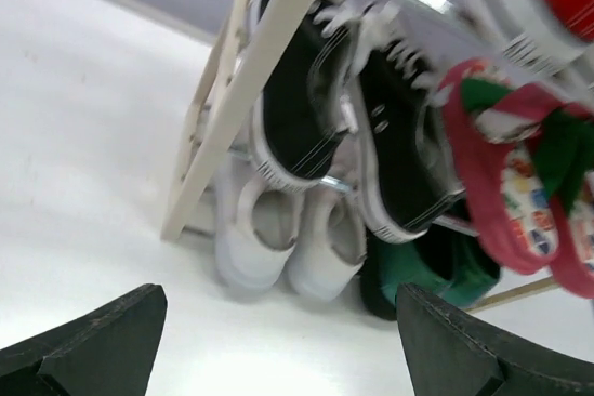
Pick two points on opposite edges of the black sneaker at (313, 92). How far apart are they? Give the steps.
True span ~ 13.5 cm
Opposite edges: (269, 181), (355, 9)
Apparent span = sqrt((355 - 269)**2 + (181 - 9)**2) = 192 px
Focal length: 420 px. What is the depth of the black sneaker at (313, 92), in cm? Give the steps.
Depth = focal length * true span / apparent span = 420 * 13.5 / 192 = 29.5 cm
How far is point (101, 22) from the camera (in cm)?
53.1
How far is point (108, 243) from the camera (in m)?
0.437
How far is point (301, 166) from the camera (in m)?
0.285
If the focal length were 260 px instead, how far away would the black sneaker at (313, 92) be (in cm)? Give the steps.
Depth = focal length * true span / apparent span = 260 * 13.5 / 192 = 18.3 cm
